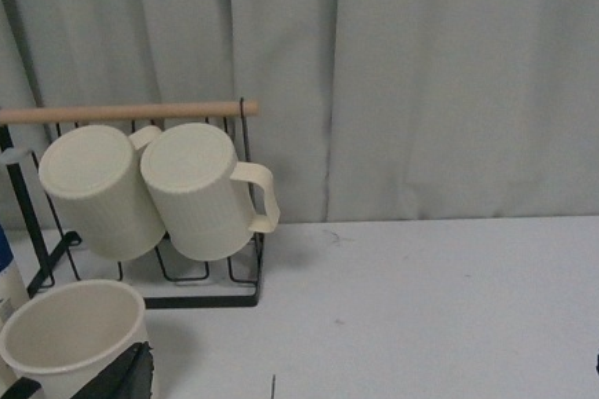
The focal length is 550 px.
The cup seen at (196, 178) — how wide is it in reality?
Answer: 0.089 m
Estimate the distance between the camera and the cup seen at (196, 178).
Answer: 0.421 m
